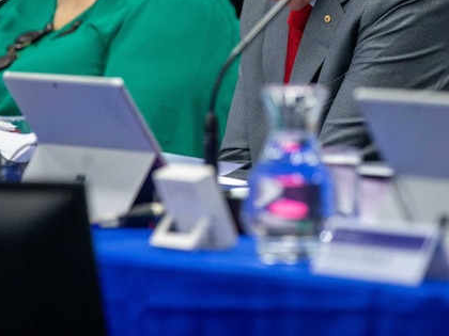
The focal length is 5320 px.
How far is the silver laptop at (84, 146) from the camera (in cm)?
738.6
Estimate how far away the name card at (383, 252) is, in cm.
695.6
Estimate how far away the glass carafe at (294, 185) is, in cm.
704.9
